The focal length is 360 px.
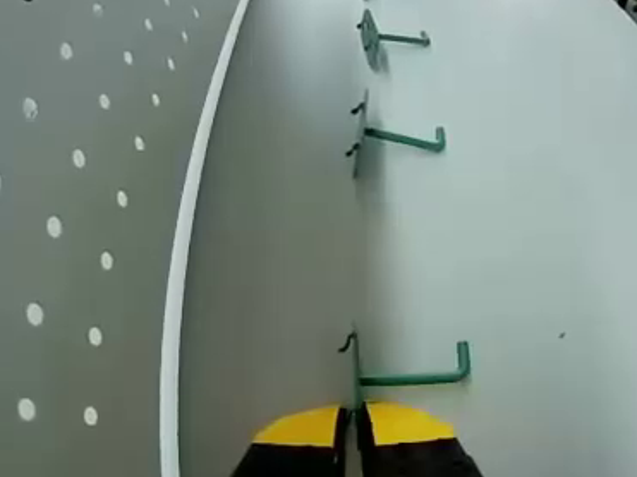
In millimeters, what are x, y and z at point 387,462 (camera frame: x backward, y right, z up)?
(-69, 14, -50)

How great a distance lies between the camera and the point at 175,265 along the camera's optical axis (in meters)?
0.156

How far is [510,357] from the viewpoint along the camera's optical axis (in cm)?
11.8

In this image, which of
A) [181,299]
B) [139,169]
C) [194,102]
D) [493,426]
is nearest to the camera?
[493,426]

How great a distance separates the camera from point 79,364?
8.9cm

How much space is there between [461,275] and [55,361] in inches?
5.70

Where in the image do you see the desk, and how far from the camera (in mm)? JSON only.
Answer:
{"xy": [567, 196], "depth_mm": 139}

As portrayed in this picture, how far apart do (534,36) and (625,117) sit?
0.281 ft

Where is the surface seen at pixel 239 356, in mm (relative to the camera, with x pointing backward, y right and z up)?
(-139, -32, -47)

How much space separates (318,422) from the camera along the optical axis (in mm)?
92

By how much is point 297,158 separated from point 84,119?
102 mm

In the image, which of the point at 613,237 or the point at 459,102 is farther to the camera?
the point at 459,102

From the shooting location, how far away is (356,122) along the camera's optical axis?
7.02 inches

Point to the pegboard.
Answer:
(0,162)

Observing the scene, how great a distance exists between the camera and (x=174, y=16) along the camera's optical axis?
0.499ft

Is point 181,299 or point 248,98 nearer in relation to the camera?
point 181,299

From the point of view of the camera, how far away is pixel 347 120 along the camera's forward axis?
0.590 feet

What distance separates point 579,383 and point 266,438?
0.117m

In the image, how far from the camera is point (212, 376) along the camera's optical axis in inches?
5.41
